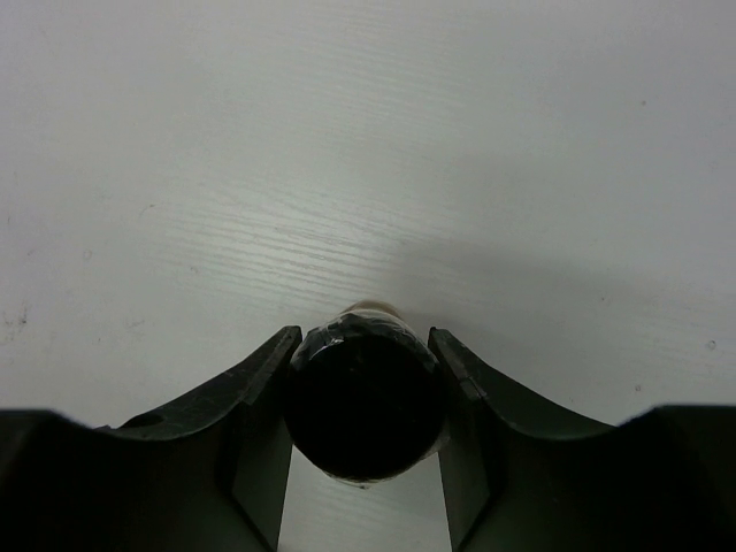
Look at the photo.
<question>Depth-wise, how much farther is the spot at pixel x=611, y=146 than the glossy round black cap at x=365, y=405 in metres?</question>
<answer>0.099</answer>
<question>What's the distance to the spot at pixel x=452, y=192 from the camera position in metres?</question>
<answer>0.212</answer>
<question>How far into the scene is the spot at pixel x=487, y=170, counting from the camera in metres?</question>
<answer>0.211</answer>
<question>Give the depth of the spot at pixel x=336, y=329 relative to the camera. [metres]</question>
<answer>0.115</answer>
